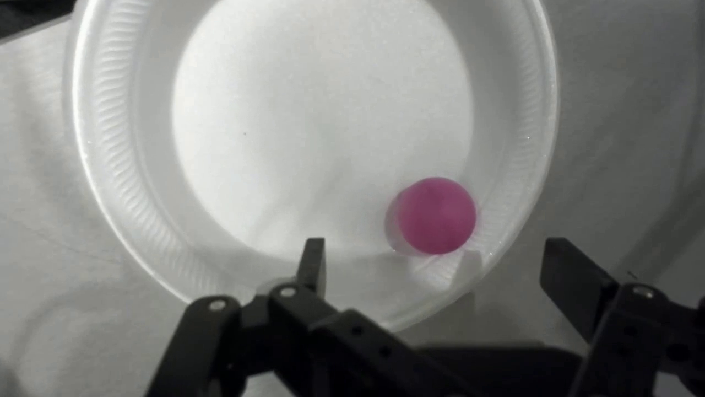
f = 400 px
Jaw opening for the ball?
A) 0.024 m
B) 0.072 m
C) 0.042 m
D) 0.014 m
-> C) 0.042 m
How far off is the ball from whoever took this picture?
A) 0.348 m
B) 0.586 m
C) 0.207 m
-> C) 0.207 m
